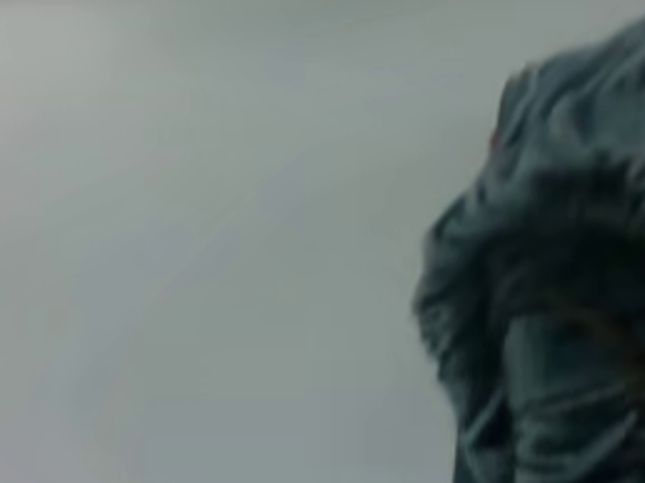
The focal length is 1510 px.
Operator: Say the depth of pixel x=223, y=346. Report lengths in centimeters. Digits only.
Robot: 29.4
Operator: depth of pixel x=348, y=46
Report lengths in centimeters. Digits only.
Robot: 30.9
Operator: Need depth of pixel x=358, y=191 from the camera. Report lengths in centimeters. Digits only.
Robot: 30.0
Operator: Where along the depth axis is pixel x=51, y=78, counting from the camera in centimeters? Digits only.
Robot: 31.7
